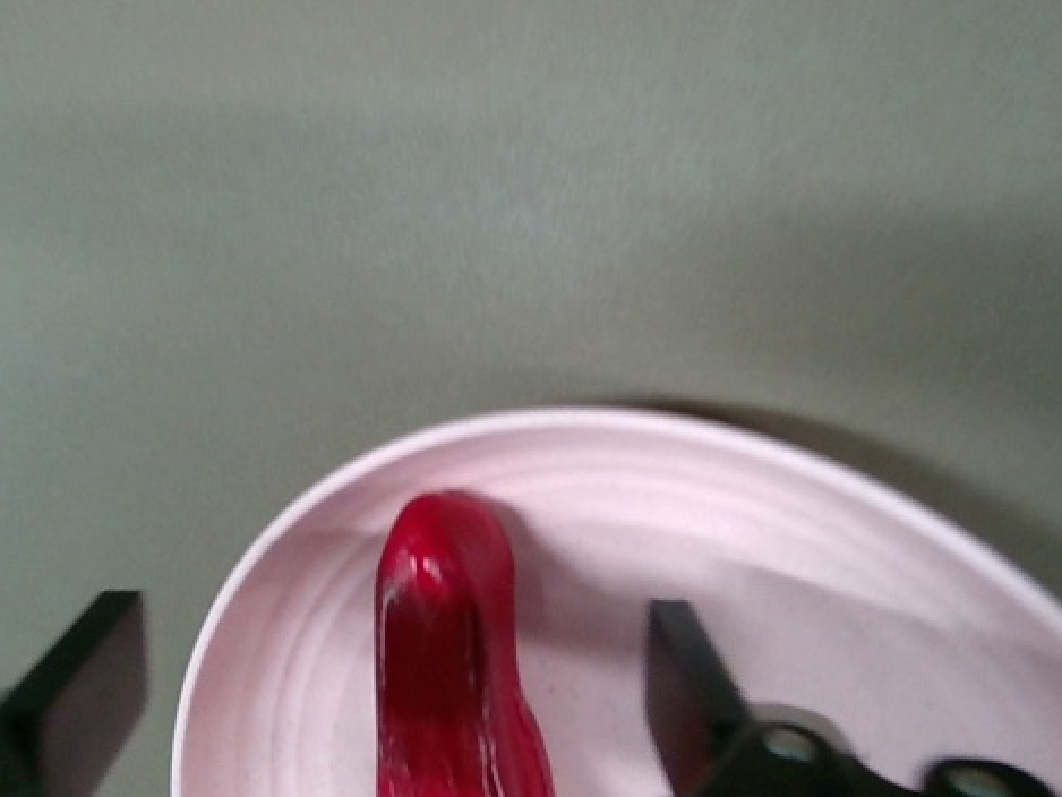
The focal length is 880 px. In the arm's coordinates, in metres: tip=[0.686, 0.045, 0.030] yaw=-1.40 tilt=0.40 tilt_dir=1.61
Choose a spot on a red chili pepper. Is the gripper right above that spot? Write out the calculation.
Red chili pepper: pixel (467, 786)
Spot straight below the gripper: (395, 651)
Gap right in the picture ≈ 0.018 m
Gap up in the picture ≈ -0.018 m
Picture right, in the arm's axes = (cos(yaw), sin(yaw)) = (cos(-1.40), sin(-1.40)) = (0.170, -0.985)
Picture up, in the arm's axes = (-sin(yaw), cos(yaw)) = (0.985, 0.170)
Move = gap right * picture right + gap up * picture up = 0.018 * (0.170, -0.985) + (-0.018) * (0.985, 0.170) = (-0.015, -0.021) m
Target = tip + move = (0.686, 0.045) + (-0.015, -0.021) = (0.671, 0.024) m
Length of the move = sqrt((-0.015)^2 + (-0.021)^2) = 0.026 m
Lined up (within 0.02 m)? 0.026 >= 0.02, so no
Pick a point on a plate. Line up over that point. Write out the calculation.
Plate: pixel (848, 605)
Spot straight below the gripper: (395, 651)
Gap right in the picture ≈ 0.078 m
Gap up in the picture ≈ 0.011 m
Picture right, in the arm's axes = (cos(yaw), sin(yaw)) = (cos(-1.40), sin(-1.40)) = (0.170, -0.985)
Picture up, in the arm's axes = (-sin(yaw), cos(yaw)) = (0.985, 0.170)
Move = gap right * picture right + gap up * picture up = 0.078 * (0.170, -0.985) + 0.011 * (0.985, 0.170) = (0.024, -0.075) m
Target = tip + move = (0.686, 0.045) + (0.024, -0.075) = (0.710, -0.030) m
Length of the move = sqrt(0.024^2 + (-0.075)^2) = 0.079 m
Already lined up (within 0.02 m)? 0.079 >= 0.02, so no
